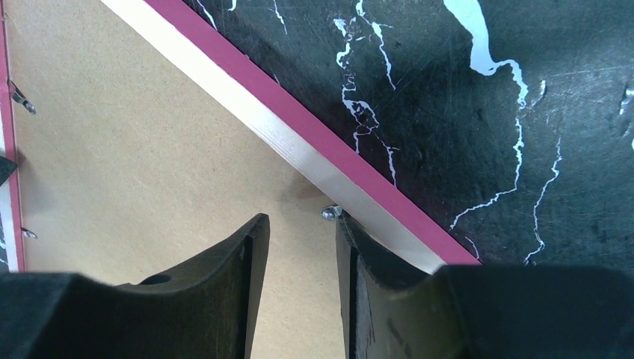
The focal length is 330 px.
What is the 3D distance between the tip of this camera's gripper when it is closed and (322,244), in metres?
0.025

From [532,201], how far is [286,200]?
0.345 ft

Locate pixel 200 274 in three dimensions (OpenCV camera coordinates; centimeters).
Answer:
(-2.8, 2.2, 7.9)

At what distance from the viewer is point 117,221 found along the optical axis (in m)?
0.235

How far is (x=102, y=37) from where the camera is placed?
0.492 ft

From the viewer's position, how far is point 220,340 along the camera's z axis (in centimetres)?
7.5

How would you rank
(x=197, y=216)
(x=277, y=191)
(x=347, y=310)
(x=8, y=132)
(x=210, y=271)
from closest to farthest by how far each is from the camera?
(x=210, y=271) < (x=347, y=310) < (x=277, y=191) < (x=197, y=216) < (x=8, y=132)

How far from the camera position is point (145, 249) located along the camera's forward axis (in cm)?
24.1

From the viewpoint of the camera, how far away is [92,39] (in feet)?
0.503

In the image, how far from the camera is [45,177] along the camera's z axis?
9.59 inches

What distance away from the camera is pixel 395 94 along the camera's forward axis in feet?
0.412

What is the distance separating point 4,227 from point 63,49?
0.253 m

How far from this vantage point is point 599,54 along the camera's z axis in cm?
9.7

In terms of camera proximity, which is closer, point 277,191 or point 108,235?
point 277,191

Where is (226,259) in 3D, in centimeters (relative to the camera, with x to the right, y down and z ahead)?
(-2.5, 2.1, 8.9)

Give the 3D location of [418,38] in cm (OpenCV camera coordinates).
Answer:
(3.5, -5.1, 11.3)

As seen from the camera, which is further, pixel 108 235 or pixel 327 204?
pixel 108 235

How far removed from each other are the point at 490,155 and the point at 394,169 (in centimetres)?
3.8

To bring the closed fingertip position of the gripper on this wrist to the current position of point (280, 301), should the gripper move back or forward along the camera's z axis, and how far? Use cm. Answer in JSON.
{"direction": "forward", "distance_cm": 5.9}

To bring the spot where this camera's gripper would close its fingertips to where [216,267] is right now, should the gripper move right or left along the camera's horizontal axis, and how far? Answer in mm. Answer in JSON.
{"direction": "left", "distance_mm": 18}

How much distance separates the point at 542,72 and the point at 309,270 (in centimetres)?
13.8

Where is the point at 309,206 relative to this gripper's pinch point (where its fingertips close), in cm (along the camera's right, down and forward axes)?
(0.4, -0.6, 0.7)

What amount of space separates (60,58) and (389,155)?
0.177 metres

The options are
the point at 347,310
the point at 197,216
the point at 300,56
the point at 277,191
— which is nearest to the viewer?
the point at 347,310

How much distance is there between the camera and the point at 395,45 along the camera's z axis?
11.7 cm

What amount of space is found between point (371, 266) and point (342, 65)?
0.267 ft
